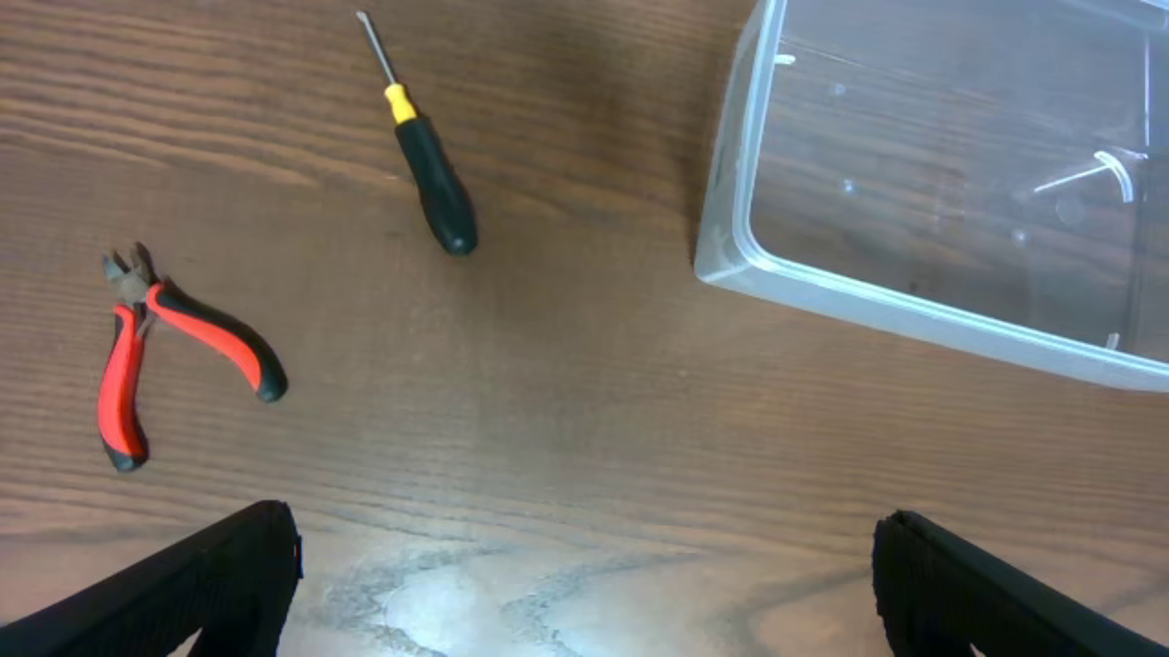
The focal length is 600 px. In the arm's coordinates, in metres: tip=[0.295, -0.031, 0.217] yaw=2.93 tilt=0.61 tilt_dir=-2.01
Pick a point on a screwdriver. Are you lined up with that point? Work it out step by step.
Screwdriver: pixel (448, 210)
Where the gripper would land if it went straight down: (521, 449)
Error right in the picture ≈ -0.042 m
Error up in the picture ≈ 0.125 m
Picture right, in the arm's axes = (cos(yaw), sin(yaw)) = (cos(2.93), sin(2.93)) = (-0.978, 0.210)
Picture up, in the arm's axes = (-sin(yaw), cos(yaw)) = (-0.210, -0.978)
Move = error right × picture right + error up × picture up = -0.042 × (-0.978, 0.210) + 0.125 × (-0.210, -0.978) = (0.015, -0.131) m
New position = tip + move = (0.295, -0.031) + (0.015, -0.131) = (0.310, -0.162) m
Distance to move = √(0.015² + (-0.131)²) = 0.132 m
Lined up (within 0.02 m)? 0.132 ≥ 0.02, so no
